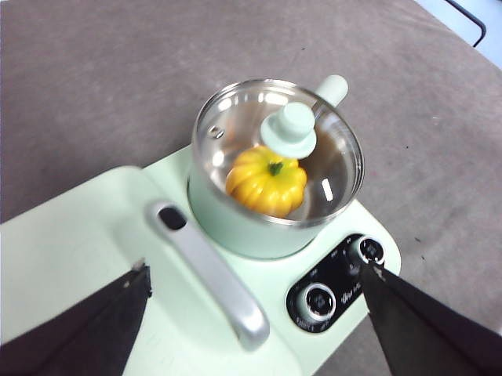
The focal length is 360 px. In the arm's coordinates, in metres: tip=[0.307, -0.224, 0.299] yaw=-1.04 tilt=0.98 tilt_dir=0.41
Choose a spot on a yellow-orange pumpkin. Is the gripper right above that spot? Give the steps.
Yellow-orange pumpkin: at (267, 179)
Spot straight below the gripper: (213, 364)
Error right in the image ≈ 0.035 m
Error up in the image ≈ 0.147 m
Image right, in the arm's axes = (cos(yaw), sin(yaw)) = (cos(-1.04), sin(-1.04)) = (0.506, -0.862)
Image up, in the arm's axes = (-sin(yaw), cos(yaw)) = (0.862, 0.506)
Move = error right × image right + error up × image up = 0.035 × (0.506, -0.862) + 0.147 × (0.862, 0.506) = (0.144, 0.044) m
Goal = tip + move = (0.307, -0.224) + (0.144, 0.044) = (0.451, -0.180) m
Distance to move = √(0.144² + 0.044²) = 0.151 m
Lined up (within 0.02 m)? 0.151 ≥ 0.02, so no
